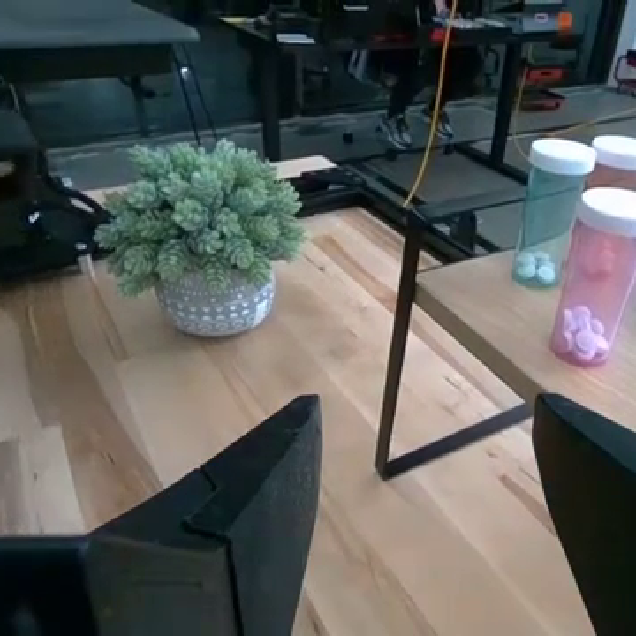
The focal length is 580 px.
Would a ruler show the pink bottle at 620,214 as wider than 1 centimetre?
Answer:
Yes
